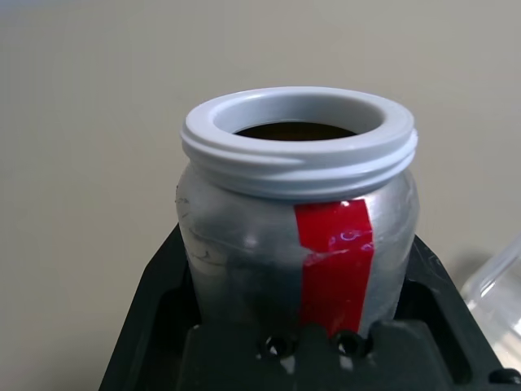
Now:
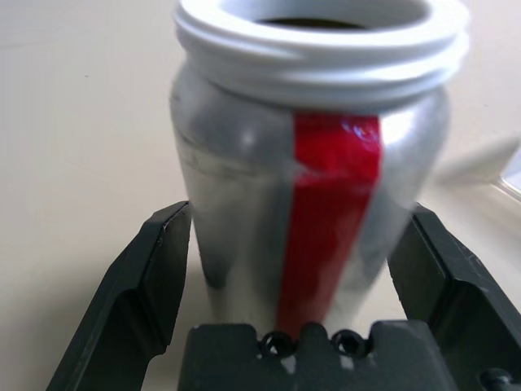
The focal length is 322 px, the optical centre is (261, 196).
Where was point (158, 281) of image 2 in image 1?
on the gripper
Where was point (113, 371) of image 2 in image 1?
on the gripper
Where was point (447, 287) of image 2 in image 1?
on the gripper
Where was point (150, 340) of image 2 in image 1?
on the gripper
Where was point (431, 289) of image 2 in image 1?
on the gripper
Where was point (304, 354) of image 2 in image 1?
on the gripper
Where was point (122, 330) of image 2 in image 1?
on the gripper
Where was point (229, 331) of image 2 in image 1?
on the gripper
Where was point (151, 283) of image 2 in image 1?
on the gripper
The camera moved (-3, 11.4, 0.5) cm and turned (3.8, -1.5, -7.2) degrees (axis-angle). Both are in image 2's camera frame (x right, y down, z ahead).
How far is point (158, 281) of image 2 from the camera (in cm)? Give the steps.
Same point in image 1: it moves with the camera, so can't triangulate
Estimated depth: about 8.7 cm
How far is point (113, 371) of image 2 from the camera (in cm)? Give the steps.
Same point in image 1: it moves with the camera, so can't triangulate
Estimated depth: about 7.0 cm
